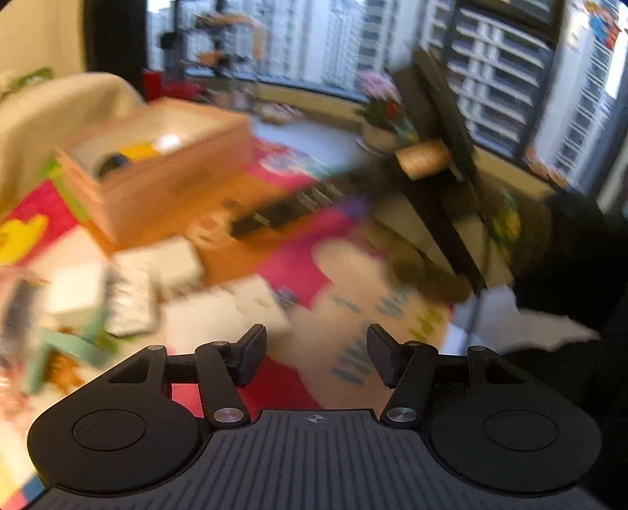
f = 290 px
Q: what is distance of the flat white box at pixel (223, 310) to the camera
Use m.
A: 0.20 m
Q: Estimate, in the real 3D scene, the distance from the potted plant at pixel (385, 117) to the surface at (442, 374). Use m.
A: 1.82 m
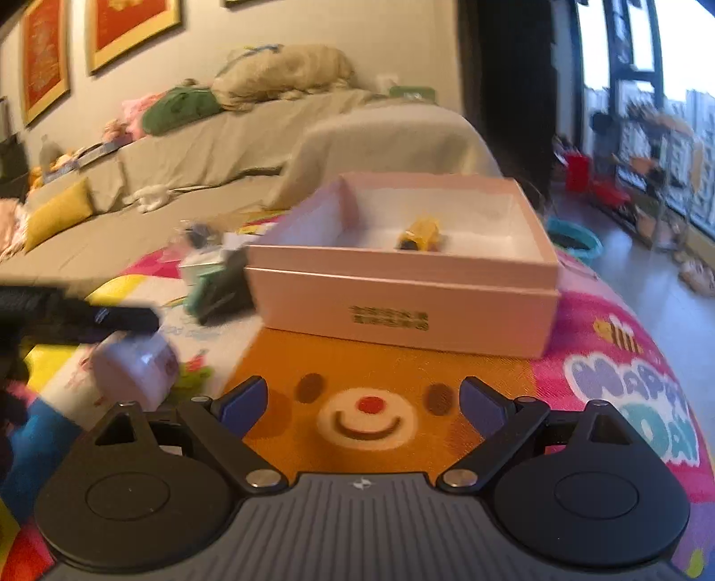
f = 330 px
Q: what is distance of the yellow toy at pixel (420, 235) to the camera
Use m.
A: 0.32 m
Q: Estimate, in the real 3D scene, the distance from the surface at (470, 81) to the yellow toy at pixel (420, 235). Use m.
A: 0.61 m
